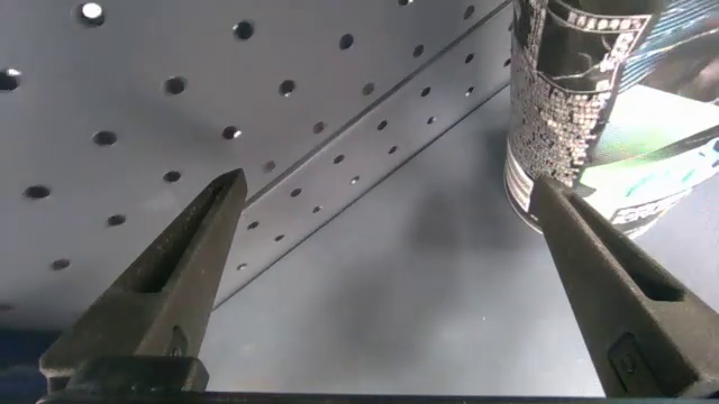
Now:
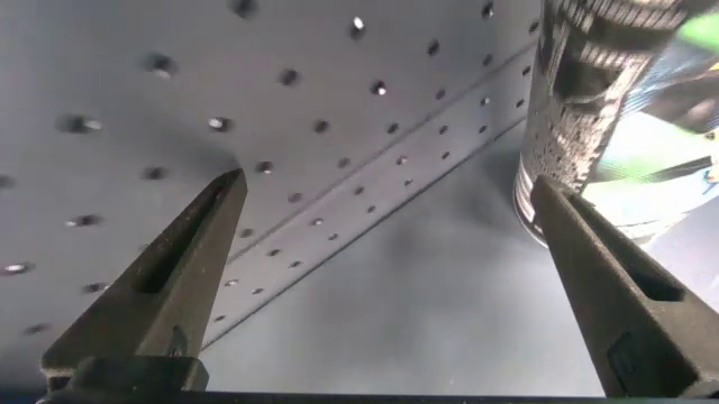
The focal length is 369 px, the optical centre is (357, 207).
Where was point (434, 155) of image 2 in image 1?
[418, 120]
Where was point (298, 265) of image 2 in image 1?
[284, 238]
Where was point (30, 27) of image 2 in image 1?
out of view
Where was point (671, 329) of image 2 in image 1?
on the gripper
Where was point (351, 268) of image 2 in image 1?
[338, 241]
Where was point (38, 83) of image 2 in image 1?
out of view
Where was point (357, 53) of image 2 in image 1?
out of view
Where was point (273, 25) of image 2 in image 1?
out of view
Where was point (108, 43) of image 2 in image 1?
out of view
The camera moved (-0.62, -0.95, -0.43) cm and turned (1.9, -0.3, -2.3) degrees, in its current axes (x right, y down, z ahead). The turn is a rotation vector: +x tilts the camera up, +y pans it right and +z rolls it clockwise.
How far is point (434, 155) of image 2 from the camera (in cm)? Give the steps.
In image 1: (418, 120)
Lens distortion: small
Corrected for the turn = (418, 120) rotated by (-1.9, 0.3, 2.3) degrees = (423, 135)
Disparity in y = 135 − 155 = -20 px
Pixels from centre = 135 − 207 = -72 px
Depth = (focal length × move down − pixels from centre × move ahead) ÷ disparity = (369 × (-0.95) − (-72) × (-0.43)) ÷ (-20) = (-350.55 − 30.96) ÷ (-20) = -381.51 ÷ (-20) = 19.1 cm
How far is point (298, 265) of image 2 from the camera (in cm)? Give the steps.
In image 1: (284, 238)
Lens distortion: small
Corrected for the turn = (284, 238) rotated by (-1.9, 0.3, 2.3) degrees = (284, 247)
Disparity in y = 247 − 265 = -18 px
Pixels from centre = 247 − 207 = 40 px
Depth = (focal length × move down − pixels from centre × move ahead) ÷ disparity = (369 × (-0.95) − 40 × (-0.43)) ÷ (-18) = (-350.55 − (-17.2)) ÷ (-18) = -333.35 ÷ (-18) = 18.5 cm
